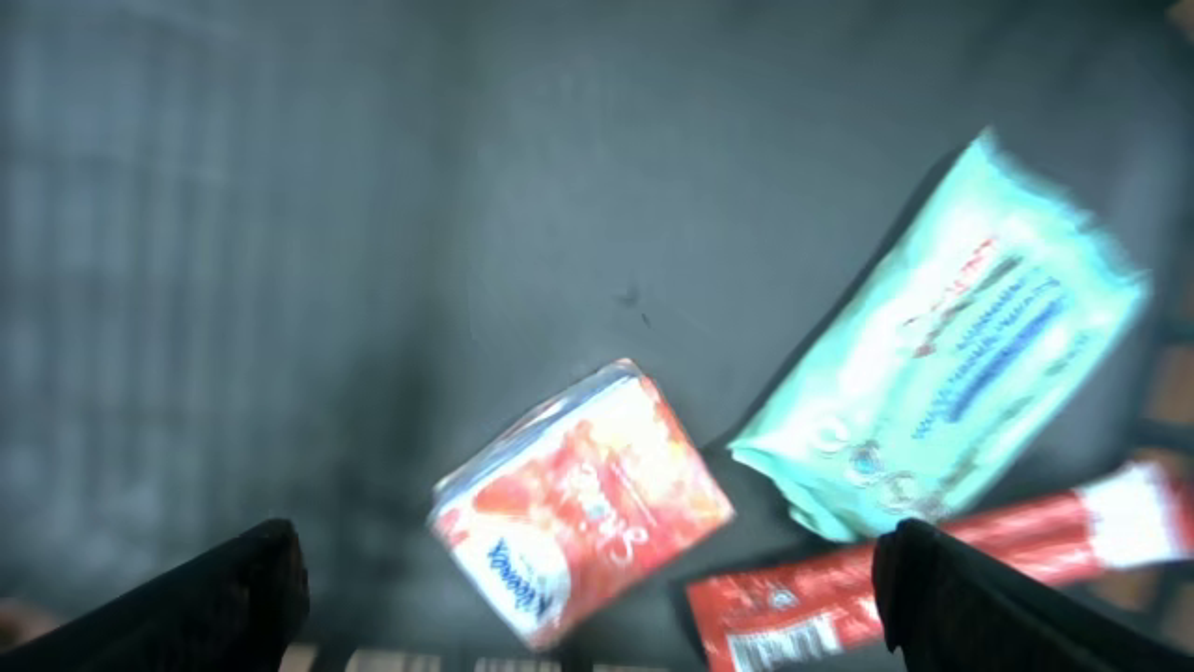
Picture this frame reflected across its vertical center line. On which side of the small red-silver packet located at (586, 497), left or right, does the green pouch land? left
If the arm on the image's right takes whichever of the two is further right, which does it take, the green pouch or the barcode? the green pouch
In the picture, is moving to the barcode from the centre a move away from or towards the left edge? away from
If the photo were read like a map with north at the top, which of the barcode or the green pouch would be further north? the green pouch
